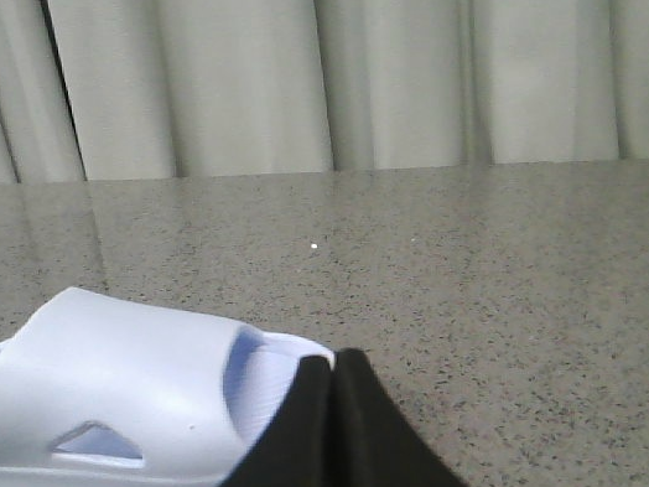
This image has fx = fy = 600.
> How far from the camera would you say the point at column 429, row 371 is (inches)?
11.5
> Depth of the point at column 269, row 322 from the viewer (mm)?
347
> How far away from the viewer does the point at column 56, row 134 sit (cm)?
64.8
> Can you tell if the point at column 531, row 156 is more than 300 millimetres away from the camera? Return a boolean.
true
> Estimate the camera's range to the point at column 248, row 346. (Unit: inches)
10.2
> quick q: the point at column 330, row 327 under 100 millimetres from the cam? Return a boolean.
false
